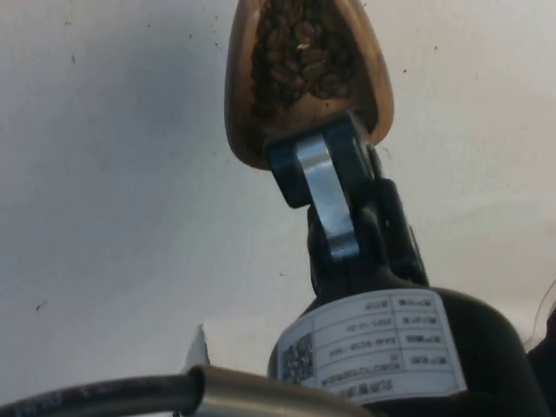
distance camera the spot at pixel (x=3, y=340)
Don't use digits. Answer: Five hundred twenty-two millimetres.
i need the depth for the spot at pixel (x=155, y=207)
Don't use digits. Answer: Four hundred fifty-one millimetres.
Determine whether the spot at pixel (x=59, y=333) or the spot at pixel (x=52, y=46) is closer to the camera. Answer: The spot at pixel (x=52, y=46).
Camera-wise, the spot at pixel (x=21, y=368) or the spot at pixel (x=31, y=276), which is closer? Answer: The spot at pixel (x=31, y=276).
Say how far the spot at pixel (x=52, y=46) is from the spot at pixel (x=59, y=333). Don't use digits. Answer: Two hundred ninety-five millimetres.
